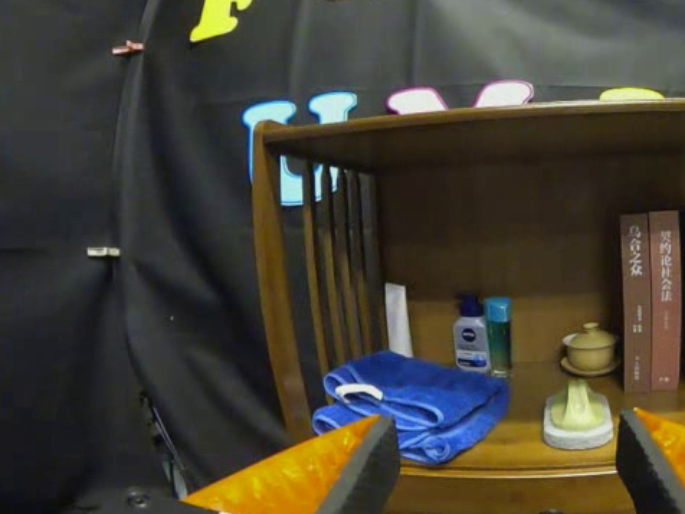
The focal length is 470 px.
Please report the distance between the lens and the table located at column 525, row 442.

44 cm.

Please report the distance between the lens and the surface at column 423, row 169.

75 cm.

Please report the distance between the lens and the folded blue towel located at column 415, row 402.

48 cm.

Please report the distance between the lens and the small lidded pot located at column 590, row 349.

58 cm.

